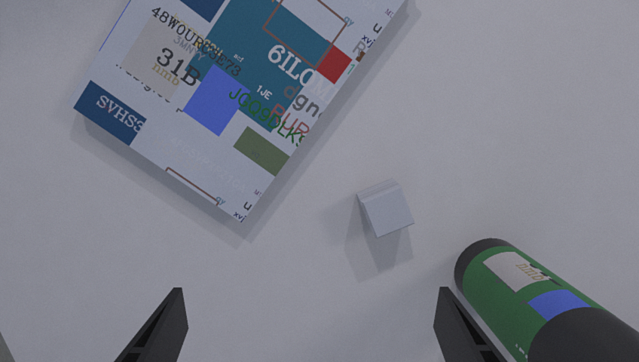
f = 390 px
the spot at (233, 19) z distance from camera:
21.4 centimetres
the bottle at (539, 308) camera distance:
18.1 centimetres
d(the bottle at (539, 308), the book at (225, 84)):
19.8 centimetres
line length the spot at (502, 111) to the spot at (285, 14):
14.6 centimetres
